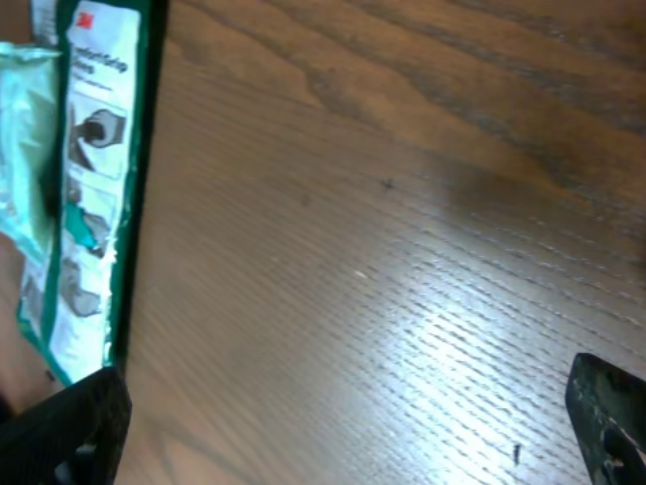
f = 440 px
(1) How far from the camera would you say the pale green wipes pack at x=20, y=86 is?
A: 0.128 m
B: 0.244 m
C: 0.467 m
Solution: B
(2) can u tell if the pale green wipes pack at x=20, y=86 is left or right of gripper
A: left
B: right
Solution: A
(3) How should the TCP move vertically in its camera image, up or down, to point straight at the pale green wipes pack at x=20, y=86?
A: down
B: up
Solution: B
